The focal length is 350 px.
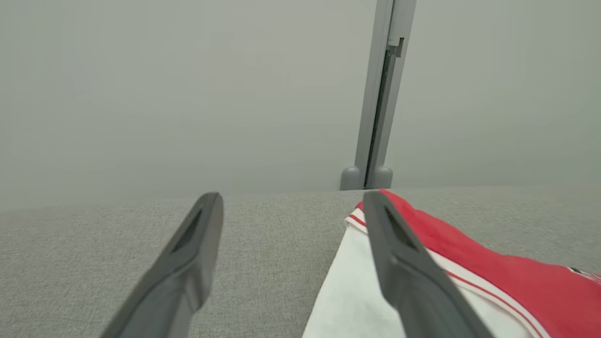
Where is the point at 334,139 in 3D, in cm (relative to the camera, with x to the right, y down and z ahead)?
(7.2, -6.2, 74.2)

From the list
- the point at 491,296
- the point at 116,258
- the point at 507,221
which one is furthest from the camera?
the point at 507,221

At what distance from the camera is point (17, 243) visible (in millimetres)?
330

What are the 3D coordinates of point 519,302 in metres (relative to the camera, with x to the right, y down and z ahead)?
(0.129, 0.079, 0.203)

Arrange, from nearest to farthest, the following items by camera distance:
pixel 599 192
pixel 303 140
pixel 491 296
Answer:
pixel 491 296, pixel 599 192, pixel 303 140

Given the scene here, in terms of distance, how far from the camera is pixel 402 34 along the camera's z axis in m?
0.66

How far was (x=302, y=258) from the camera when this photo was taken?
30.8cm

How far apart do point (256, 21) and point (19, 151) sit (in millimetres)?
513

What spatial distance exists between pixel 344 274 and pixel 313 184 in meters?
0.53

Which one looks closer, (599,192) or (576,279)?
(576,279)

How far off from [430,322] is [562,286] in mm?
210

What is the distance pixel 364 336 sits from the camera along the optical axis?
0.21m

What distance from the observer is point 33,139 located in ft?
2.15

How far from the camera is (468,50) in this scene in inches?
27.08

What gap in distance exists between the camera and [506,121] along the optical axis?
2.529 feet

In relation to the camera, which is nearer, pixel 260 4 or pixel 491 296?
pixel 491 296

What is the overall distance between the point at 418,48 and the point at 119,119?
583 millimetres

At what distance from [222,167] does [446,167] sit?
50.2 centimetres

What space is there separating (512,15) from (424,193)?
1.519 feet

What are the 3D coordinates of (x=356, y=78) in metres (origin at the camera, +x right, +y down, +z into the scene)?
(0.109, -0.177, 0.688)

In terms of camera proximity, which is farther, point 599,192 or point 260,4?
point 260,4

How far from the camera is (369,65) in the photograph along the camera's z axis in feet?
2.23

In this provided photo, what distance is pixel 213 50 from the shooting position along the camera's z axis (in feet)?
2.07
